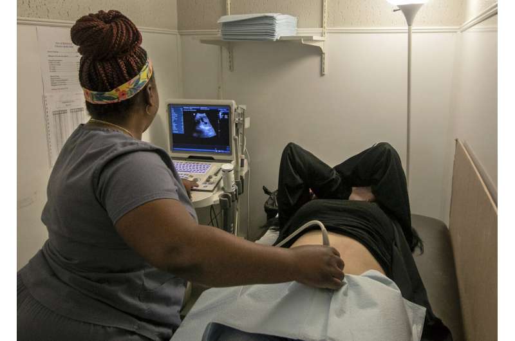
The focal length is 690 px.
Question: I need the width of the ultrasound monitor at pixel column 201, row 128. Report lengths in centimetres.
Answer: 32.2cm

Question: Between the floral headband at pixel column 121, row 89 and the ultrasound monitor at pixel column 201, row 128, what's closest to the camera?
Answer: the floral headband

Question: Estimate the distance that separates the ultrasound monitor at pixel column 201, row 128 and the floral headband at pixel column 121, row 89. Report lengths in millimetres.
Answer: 1436mm

